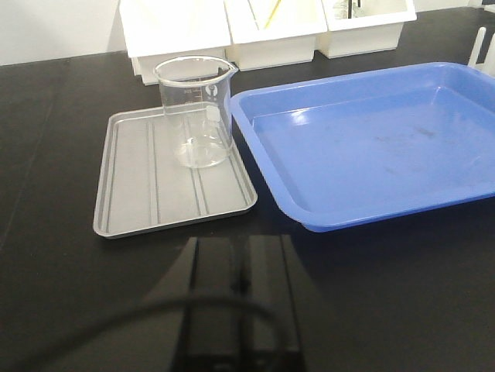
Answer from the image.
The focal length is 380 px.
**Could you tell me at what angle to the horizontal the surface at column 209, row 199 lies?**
1°

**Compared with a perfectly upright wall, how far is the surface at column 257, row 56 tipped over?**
14°

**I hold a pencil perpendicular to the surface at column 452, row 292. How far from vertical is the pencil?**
0°

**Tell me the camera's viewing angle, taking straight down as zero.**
53°

